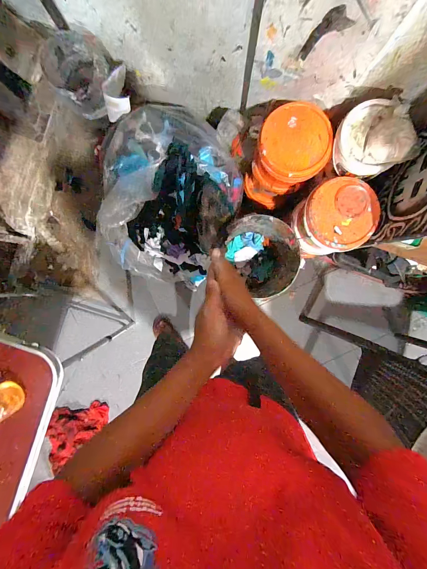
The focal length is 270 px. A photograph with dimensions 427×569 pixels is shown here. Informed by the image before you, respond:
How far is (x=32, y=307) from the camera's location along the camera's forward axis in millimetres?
1283

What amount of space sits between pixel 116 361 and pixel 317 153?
1334 mm

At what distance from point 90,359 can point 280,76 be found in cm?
146.5

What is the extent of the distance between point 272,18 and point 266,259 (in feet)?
2.668

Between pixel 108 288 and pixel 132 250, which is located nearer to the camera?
pixel 132 250

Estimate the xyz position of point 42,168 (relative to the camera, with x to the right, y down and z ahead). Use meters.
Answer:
(-0.772, -0.523, 1.216)

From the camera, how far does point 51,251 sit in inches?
51.81

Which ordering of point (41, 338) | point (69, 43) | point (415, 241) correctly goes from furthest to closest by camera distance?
1. point (41, 338)
2. point (69, 43)
3. point (415, 241)

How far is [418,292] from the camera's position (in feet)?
3.814

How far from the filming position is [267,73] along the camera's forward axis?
815 mm

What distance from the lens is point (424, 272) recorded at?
1089 mm

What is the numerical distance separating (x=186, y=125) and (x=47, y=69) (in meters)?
0.614

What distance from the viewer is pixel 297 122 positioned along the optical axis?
807mm

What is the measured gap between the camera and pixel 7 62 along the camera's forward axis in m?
1.053

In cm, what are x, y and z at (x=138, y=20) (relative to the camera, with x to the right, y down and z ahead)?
(-25.2, -88.9, 90.8)

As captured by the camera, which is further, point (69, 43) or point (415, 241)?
point (69, 43)

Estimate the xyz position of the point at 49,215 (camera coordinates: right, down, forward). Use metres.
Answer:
(-0.799, -0.337, 1.311)

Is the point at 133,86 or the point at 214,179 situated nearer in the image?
the point at 214,179

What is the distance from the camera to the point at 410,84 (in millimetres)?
721

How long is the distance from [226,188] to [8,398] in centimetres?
89.5

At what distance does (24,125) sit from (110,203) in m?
0.613

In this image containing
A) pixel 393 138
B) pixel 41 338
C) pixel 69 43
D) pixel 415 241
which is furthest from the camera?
pixel 41 338

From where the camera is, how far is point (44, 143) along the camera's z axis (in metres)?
1.186
